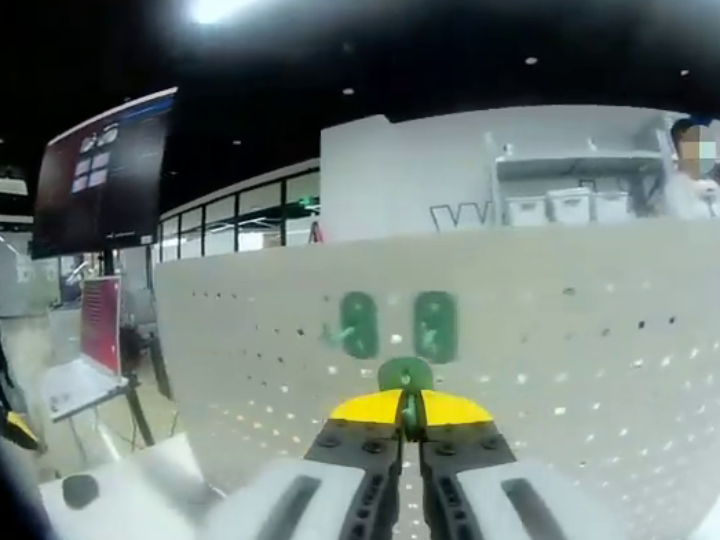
7 cm — is the white pegboard mounting plate located at column 569, row 371 closer than that to the camera? Write 1 for yes and 0 for no.

0

What is the Euclidean distance between the white pegboard mounting plate located at column 569, row 371 and pixel column 331, row 347?

Roughly 16 cm.

Is the camera closer to pixel column 482, row 13 than to pixel column 638, row 196? Write 1 for yes and 0 for no.

1

Which one is deeper in the image, pixel column 497, row 167 or pixel column 364, row 212?

Pixel column 364, row 212 is more distant.

Guess how far pixel column 492, row 245 is from the lens.

15 cm from the camera.

